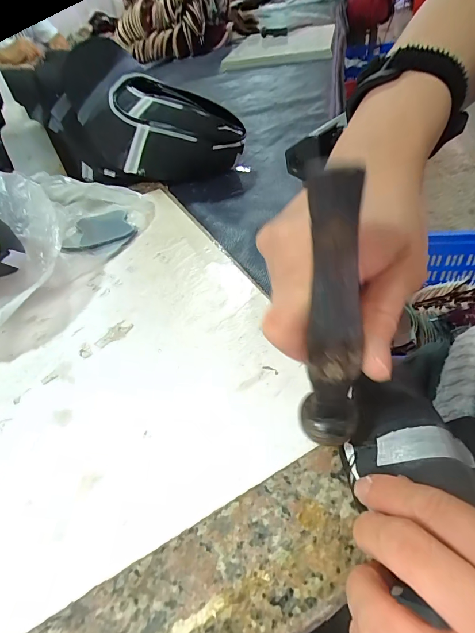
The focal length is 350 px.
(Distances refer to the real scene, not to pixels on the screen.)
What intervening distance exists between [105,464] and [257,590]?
107 mm

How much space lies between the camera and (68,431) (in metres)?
0.223

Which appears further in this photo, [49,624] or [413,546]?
[49,624]

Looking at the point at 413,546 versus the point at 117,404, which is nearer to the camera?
the point at 413,546

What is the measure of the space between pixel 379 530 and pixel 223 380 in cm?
12.8

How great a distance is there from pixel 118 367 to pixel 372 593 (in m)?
0.201

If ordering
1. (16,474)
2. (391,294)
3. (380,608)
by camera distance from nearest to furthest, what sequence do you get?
(380,608) < (391,294) < (16,474)

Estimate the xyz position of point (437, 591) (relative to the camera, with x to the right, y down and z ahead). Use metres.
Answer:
(0.064, 0.089, 0.112)

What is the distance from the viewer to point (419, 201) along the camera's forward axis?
0.174 m

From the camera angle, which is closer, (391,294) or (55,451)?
(391,294)

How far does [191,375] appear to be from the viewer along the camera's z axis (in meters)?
0.241

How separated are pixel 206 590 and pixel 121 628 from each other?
0.130 feet

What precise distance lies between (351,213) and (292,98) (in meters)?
0.685

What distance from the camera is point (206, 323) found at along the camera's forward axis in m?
0.276

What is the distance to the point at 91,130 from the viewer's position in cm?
45.8

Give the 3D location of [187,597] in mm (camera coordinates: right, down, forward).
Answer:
(-23, 127, 157)

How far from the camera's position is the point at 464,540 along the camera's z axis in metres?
0.123

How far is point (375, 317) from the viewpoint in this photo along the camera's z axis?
0.464ft

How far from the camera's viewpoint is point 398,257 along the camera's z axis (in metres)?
0.145

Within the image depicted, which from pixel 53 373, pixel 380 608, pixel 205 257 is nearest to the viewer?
pixel 380 608

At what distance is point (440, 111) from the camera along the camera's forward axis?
0.583 feet

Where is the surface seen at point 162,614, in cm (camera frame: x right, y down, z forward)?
(-3.3, 13.2, 15.4)

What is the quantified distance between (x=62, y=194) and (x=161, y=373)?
0.321 metres
